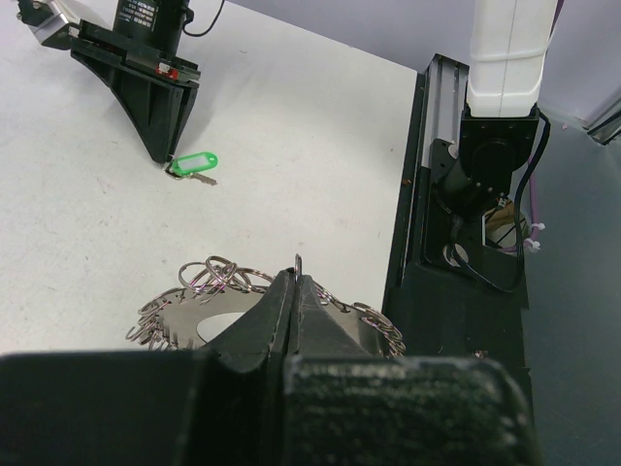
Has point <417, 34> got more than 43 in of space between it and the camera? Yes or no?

no

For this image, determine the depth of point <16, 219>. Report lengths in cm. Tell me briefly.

From the viewpoint of this photo, point <16, 219> is 33.3 cm away.

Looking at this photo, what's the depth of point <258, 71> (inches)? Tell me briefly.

Relative to the camera, point <258, 71> sits at a depth of 20.1 in.

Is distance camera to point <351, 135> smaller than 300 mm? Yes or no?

no

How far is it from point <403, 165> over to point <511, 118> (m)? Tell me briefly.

distance from point <403, 165> to point <511, 118> is roughly 0.165 m

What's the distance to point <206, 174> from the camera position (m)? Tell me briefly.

The distance between the lens and point <206, 174> is 0.404 m.

